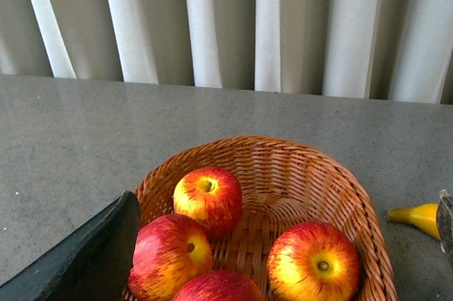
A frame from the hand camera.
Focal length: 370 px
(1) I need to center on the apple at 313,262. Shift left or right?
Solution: right
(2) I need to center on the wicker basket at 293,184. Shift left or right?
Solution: right
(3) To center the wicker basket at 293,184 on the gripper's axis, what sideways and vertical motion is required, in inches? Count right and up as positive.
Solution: (1.6, -8.0)
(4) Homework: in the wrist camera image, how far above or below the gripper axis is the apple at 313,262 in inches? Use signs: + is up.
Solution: -6.4
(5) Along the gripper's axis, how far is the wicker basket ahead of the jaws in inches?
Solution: 10.3
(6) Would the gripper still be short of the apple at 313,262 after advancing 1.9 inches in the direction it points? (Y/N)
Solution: Y.
